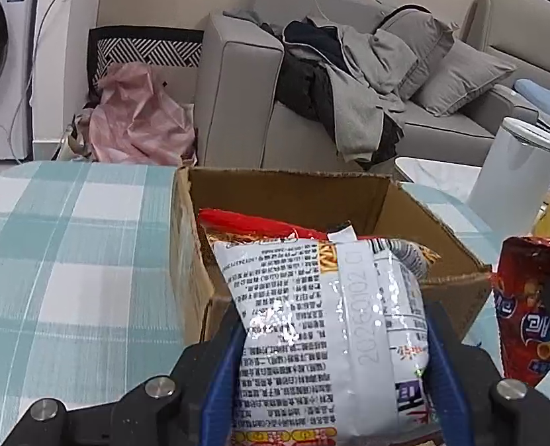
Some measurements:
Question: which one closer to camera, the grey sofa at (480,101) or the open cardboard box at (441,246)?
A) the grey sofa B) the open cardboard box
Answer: B) the open cardboard box

